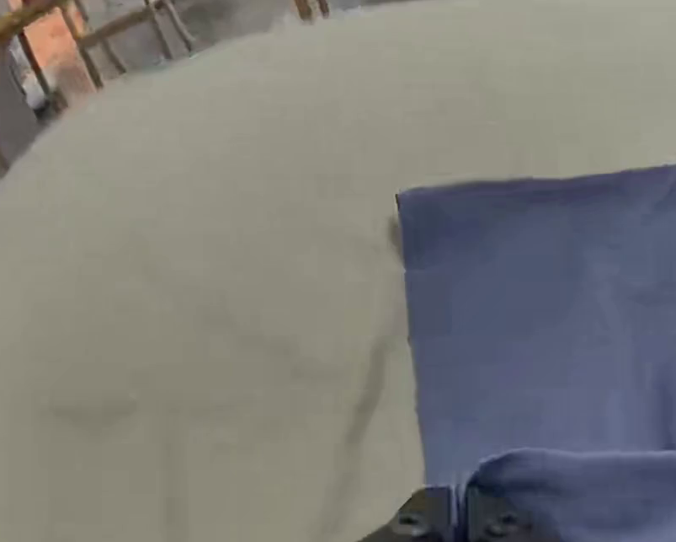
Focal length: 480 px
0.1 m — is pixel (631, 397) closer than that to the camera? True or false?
false
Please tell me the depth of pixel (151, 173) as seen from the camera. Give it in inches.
~21.8 in
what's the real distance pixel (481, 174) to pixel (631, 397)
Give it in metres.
~0.220 m
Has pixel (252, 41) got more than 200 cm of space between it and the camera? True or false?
false
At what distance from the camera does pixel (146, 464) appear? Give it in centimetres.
~26.1 cm
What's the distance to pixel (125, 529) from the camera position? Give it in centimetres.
~23.4 cm
